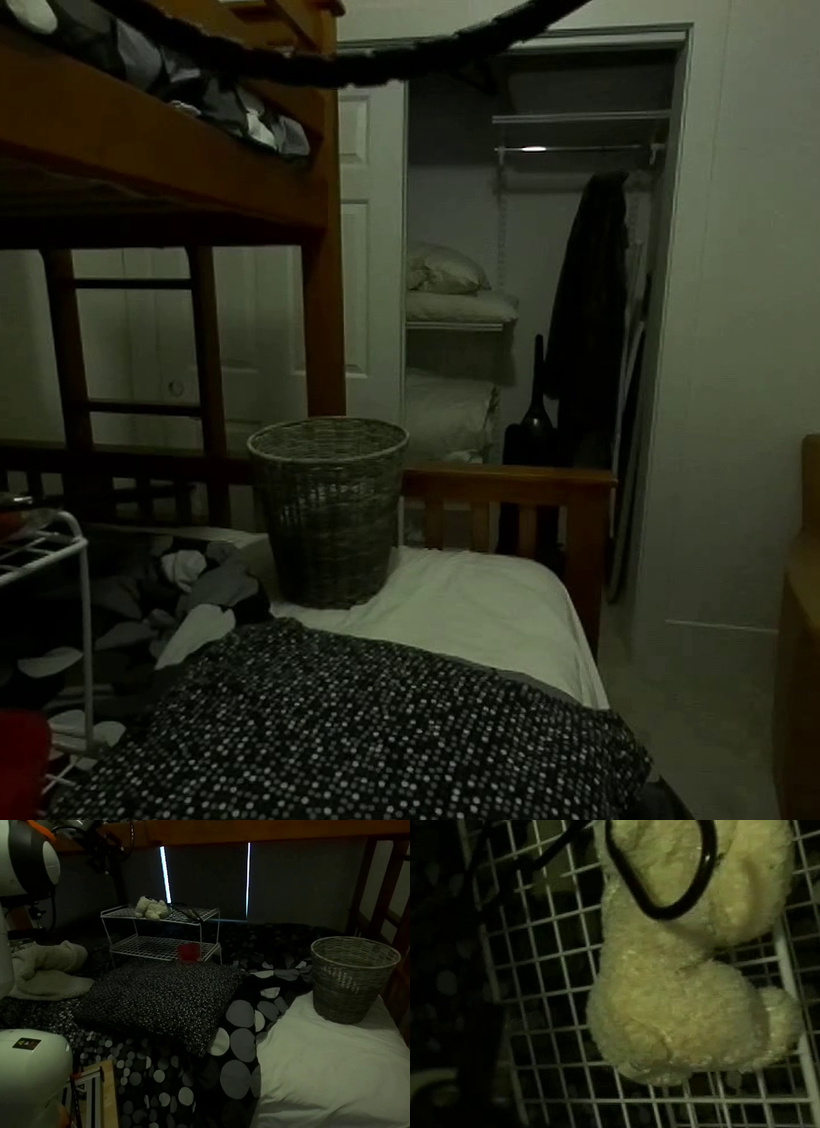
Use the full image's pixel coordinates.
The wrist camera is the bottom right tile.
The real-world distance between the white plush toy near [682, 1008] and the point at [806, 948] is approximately 288 millimeters.
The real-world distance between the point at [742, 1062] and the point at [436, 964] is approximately 809 millimeters.
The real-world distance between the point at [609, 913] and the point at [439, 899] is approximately 740 millimeters.
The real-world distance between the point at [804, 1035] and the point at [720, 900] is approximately 89 millimeters.
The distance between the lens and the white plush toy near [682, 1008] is 346 millimeters.
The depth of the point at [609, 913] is 366 millimeters.
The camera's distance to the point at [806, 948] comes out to 600 millimeters.
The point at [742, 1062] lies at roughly 367 millimeters from the camera.
